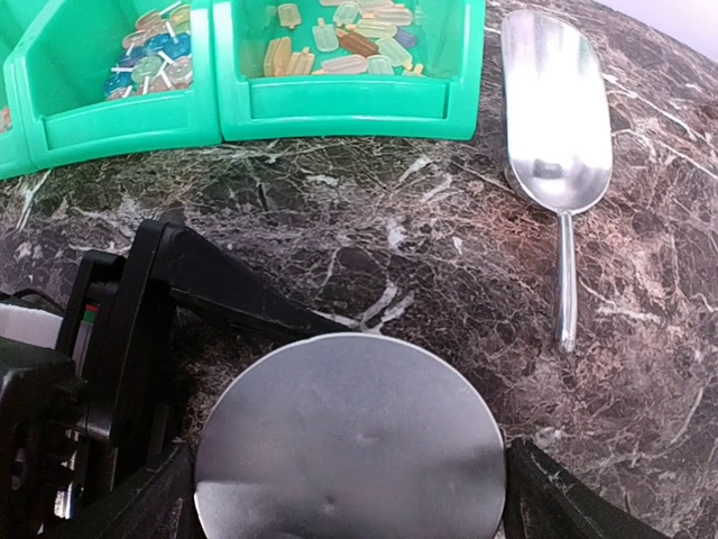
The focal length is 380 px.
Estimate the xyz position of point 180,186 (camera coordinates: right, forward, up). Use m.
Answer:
(-0.092, 0.193, 0.045)

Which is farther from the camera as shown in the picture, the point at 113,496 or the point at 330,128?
the point at 330,128

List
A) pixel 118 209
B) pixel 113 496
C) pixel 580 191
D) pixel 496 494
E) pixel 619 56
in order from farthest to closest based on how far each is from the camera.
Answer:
pixel 619 56, pixel 118 209, pixel 580 191, pixel 496 494, pixel 113 496

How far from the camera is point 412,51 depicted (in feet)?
0.727

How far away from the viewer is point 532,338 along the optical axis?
6.51 inches

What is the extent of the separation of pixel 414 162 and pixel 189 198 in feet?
0.399

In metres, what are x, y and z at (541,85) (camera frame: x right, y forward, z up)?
(0.098, 0.163, 0.093)

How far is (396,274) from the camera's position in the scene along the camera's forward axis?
0.176m

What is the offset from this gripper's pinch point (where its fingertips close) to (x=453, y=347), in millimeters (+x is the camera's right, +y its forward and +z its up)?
(46, 71, 18)

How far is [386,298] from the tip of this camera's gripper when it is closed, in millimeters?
90

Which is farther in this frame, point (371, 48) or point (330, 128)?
point (371, 48)

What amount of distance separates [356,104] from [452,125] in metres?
0.046

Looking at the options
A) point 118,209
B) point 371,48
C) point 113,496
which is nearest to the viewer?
point 113,496

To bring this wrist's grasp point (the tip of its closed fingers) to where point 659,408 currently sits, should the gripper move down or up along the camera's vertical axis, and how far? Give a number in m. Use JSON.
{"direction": "down", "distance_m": 0.022}

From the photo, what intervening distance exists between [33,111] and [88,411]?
0.172m

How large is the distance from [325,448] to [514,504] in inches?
2.16

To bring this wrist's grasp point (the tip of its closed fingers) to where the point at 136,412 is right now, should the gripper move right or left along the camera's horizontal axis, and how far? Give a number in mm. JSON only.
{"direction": "left", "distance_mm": 67}

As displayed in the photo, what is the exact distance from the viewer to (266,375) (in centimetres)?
9.3

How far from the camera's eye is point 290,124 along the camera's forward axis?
166mm

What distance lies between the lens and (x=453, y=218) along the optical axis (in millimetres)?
186

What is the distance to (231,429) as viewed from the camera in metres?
0.089

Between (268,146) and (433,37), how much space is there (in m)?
0.113

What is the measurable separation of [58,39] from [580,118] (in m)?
0.296

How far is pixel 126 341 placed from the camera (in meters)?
0.094

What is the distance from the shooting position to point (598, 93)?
5.94 inches

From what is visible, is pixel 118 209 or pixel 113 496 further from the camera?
pixel 118 209

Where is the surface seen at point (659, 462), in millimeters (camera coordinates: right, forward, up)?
(165, 140, -102)
